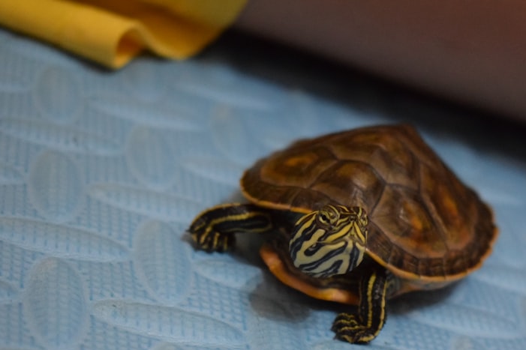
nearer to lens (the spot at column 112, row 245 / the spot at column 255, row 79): spot at column 112, row 245
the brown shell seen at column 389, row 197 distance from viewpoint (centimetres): 23.3
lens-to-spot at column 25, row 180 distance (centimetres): 23.5
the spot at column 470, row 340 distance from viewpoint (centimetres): 24.0
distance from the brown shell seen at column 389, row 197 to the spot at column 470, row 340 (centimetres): 3.8
